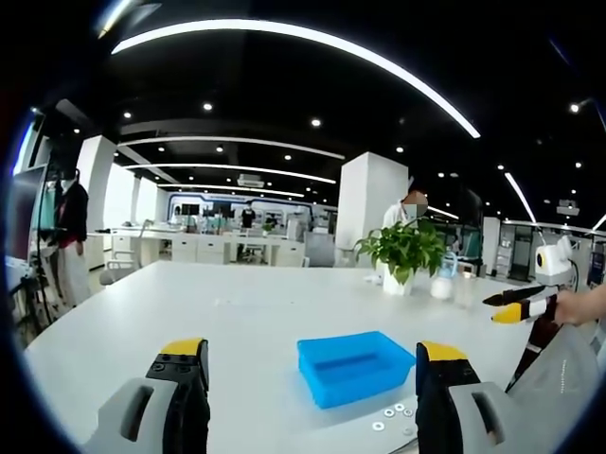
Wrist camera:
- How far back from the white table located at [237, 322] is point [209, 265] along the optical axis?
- 0.543 m
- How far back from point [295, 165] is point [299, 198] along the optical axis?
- 0.687 m
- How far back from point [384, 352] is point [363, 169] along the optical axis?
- 2.731 m
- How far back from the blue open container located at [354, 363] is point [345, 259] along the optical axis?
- 2.588 m
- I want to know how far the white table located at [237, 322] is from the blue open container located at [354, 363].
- 0.293 m
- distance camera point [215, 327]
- 0.395 m
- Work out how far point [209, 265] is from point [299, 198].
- 4.312 m
